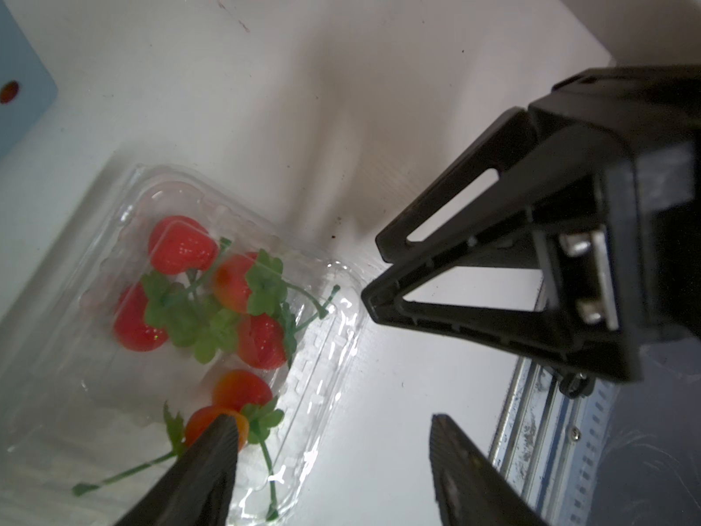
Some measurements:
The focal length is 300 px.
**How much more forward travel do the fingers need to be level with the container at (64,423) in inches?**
0.5

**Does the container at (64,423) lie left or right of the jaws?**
left

